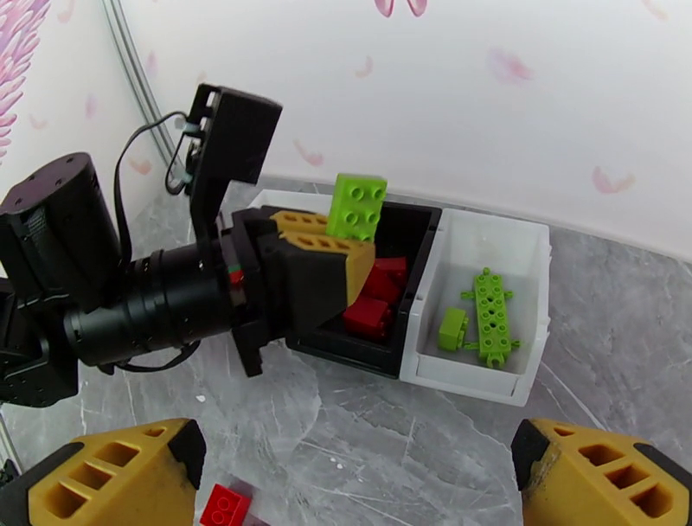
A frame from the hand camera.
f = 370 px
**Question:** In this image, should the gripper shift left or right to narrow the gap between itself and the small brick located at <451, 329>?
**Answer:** right

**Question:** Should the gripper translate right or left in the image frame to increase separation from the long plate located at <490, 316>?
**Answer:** left

